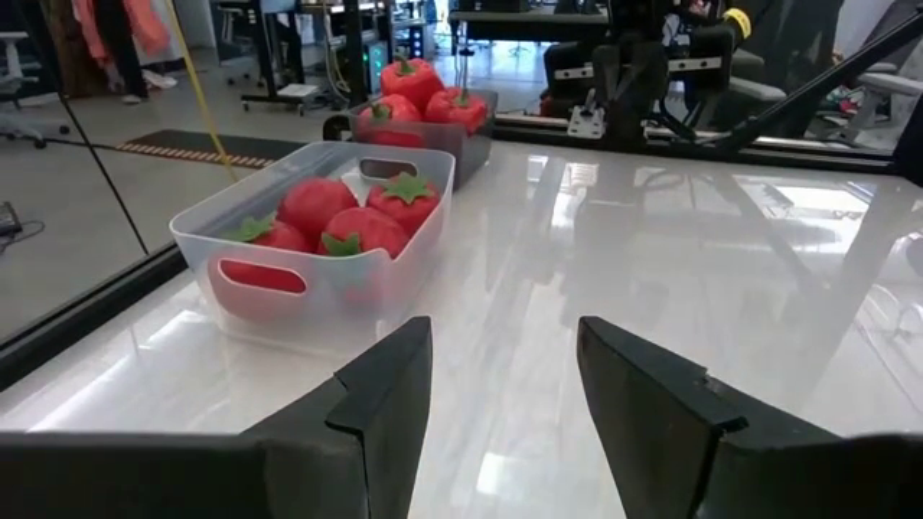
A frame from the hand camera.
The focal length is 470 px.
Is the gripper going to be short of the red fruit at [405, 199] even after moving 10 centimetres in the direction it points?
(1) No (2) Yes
2
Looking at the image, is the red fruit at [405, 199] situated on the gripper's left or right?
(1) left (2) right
1
